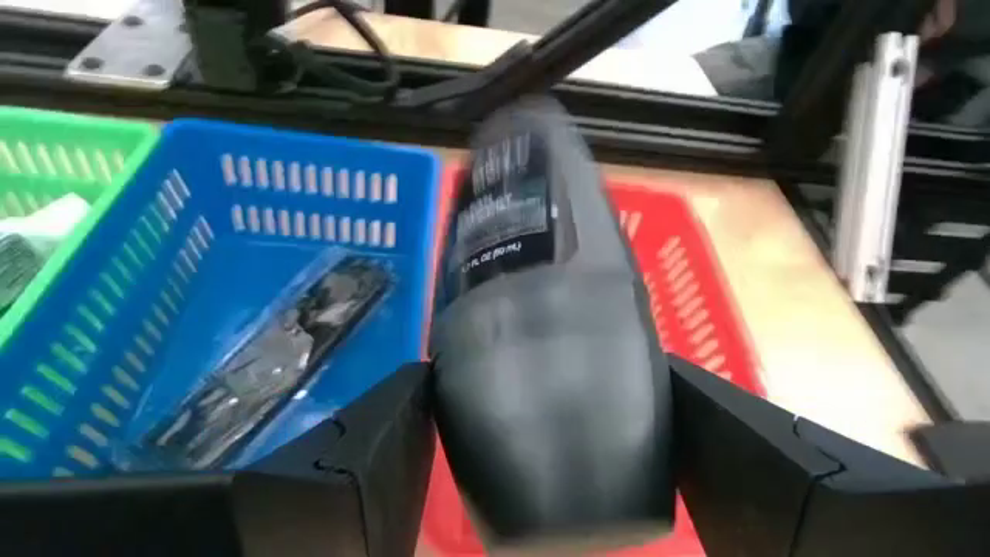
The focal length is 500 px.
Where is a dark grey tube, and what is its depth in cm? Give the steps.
Location: (532, 310)
Edge pixels: (434, 335), (650, 314)
Size in the image = sqrt((650 - 434)^2 + (335 - 314)^2) = 217 px
Actual size: about 4.1 cm
Depth = focal length * actual size / size in the image = 500 * 4.1 / 217 = 9.4 cm
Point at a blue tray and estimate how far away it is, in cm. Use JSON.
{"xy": [187, 265], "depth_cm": 21.1}
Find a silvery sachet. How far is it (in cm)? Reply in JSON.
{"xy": [273, 364], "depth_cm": 19.4}
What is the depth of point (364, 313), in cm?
21.6
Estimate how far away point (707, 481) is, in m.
0.084
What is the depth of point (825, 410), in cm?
23.2
